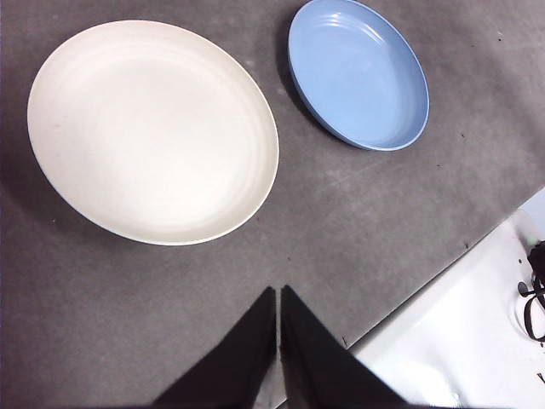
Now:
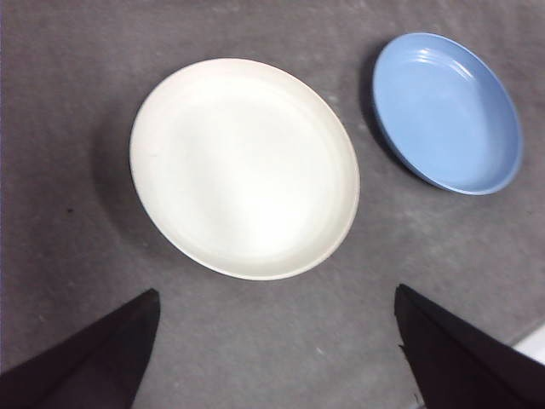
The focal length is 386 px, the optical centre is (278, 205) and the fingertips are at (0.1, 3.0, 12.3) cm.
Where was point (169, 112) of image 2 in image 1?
[70, 78]
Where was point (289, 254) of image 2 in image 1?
[213, 219]
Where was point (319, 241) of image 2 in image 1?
[243, 204]
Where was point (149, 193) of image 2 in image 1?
[53, 165]
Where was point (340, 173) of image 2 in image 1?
[260, 137]
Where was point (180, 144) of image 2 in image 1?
[86, 113]
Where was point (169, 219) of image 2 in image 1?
[79, 191]
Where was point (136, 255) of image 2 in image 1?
[45, 232]
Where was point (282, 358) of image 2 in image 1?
[213, 320]
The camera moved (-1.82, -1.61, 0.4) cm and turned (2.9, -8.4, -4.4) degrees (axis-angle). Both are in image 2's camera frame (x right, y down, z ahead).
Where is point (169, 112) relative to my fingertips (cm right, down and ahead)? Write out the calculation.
Same point in image 1: (70, 78)
Lens distortion: small
With the camera's turn undone = (70, 78) rotated by (-2.9, 8.4, 4.4) degrees = (149, 94)
Parallax in x = 149 − 169 = -20 px
Pixels from centre = 149 − 278 = -129 px
Depth = (focal length × move right − pixels from centre × move ahead) ÷ parallax = (386 × (-1.82) − (-129) × 0.4) ÷ (-20) = (-702.52 − (-51.6)) ÷ (-20) = -650.92 ÷ (-20) = 32.5 cm
Right of the camera = (x − centre x) × depth ÷ focal length = (169 − 278) × 32.5 ÷ 386 = -9.2 cm
Down from the camera = (y − centre y) × depth ÷ focal length = (112 − 205) × 32.5 ÷ 386 = -7.8 cm
Offset = (right, down, depth) − fingertips = (-9.2, -7.8, 32.5) − (0.1, 3.0, 12.3) = (-9.3, -10.8, 20.2) cm
Between the fingers? no
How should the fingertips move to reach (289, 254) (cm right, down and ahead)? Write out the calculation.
Same point in image 1: (213, 219)
Lens distortion: small
With the camera's turn undone = (213, 219) rotated by (-2.9, 8.4, 4.4) degrees = (268, 235)
Parallax in x = 268 − 289 = -21 px
Pixels from centre = 268 − 278 = -10 px
Depth = (focal length × move right − pixels from centre × move ahead) ÷ parallax = (386 × (-1.82) − (-10) × 0.4) ÷ (-21) = (-702.52 − (-4)) ÷ (-21) = -698.52 ÷ (-21) = 33.3 cm
Right of the camera = (x − centre x) × depth ÷ focal length = (289 − 278) × 33.3 ÷ 386 = 0.9 cm
Down from the camera = (y − centre y) × depth ÷ focal length = (254 − 205) × 33.3 ÷ 386 = 4.2 cm
Offset = (right, down, depth) − fingertips = (0.9, 4.2, 33.3) − (0.1, 3.0, 12.3) = (0.8, 1.2, 21.0) cm
Between the fingers? no
